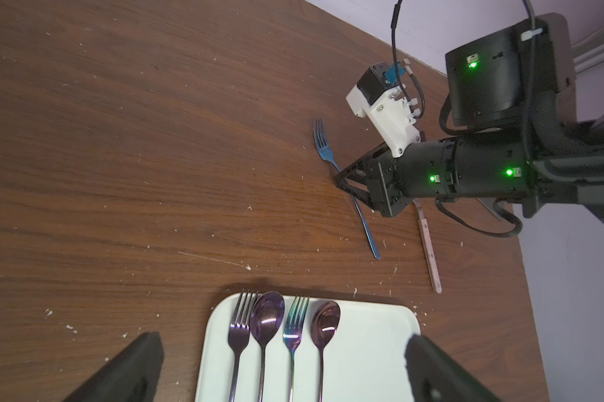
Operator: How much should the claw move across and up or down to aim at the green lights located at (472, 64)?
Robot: Right by 15.9 centimetres; up by 7.9 centimetres.
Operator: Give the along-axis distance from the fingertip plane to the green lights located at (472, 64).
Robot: 16.9 centimetres.
